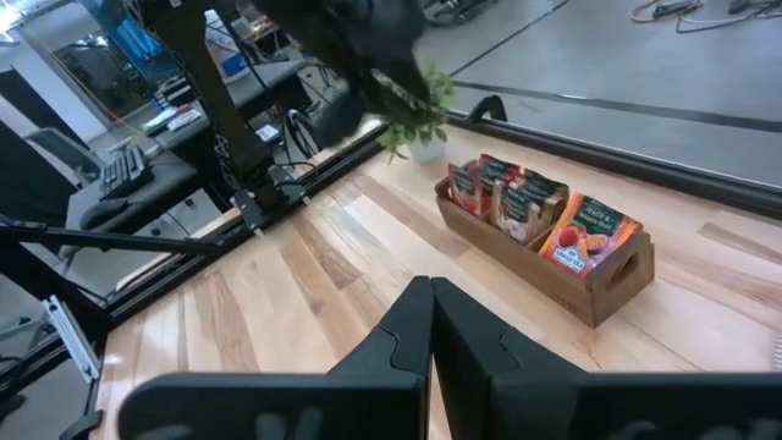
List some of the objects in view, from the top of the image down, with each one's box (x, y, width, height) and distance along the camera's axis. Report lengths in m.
black office chair: [24, 128, 82, 58], 2.999 m
black keyboard: [100, 145, 54, 55], 1.143 m
tea packet: [477, 154, 44, 45], 0.481 m
tea packet: [448, 164, 42, 52], 0.489 m
brown wooden box: [435, 178, 220, 150], 0.345 m
tea packet: [539, 193, 104, 84], 0.360 m
black computer mouse: [79, 198, 49, 32], 0.973 m

